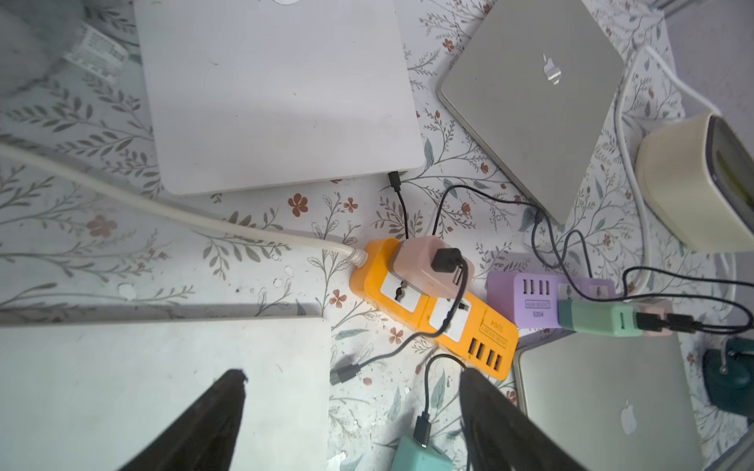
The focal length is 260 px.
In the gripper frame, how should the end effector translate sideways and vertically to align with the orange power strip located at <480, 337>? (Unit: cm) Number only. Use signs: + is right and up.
[+10.2, -8.6]
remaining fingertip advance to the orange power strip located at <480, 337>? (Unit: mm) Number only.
99
